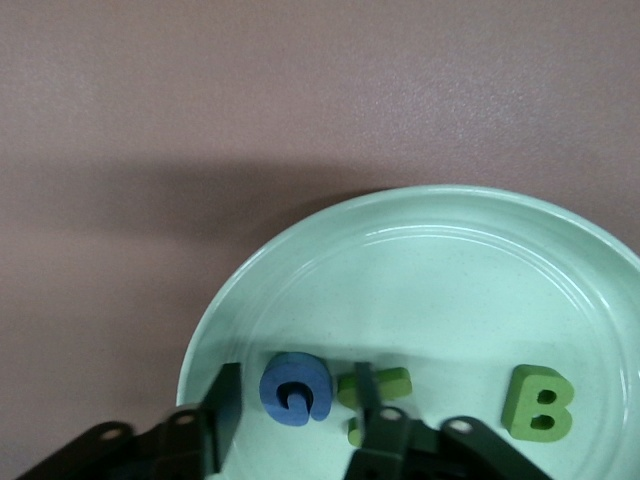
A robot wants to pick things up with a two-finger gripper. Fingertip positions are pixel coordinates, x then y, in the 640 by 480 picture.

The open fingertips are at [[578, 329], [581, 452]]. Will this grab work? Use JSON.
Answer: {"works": false, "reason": "slips"}

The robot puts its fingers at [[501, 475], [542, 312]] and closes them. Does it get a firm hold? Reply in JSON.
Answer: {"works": true}

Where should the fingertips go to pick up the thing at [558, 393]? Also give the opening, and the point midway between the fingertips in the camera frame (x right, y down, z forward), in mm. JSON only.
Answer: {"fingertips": [[479, 394], [591, 403]], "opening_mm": 46, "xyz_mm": [90, 67, 163]}

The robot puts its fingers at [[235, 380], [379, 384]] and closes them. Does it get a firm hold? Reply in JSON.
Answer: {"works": false, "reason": "blocked"}

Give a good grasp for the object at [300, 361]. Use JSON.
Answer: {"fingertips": [[305, 329], [308, 433]]}

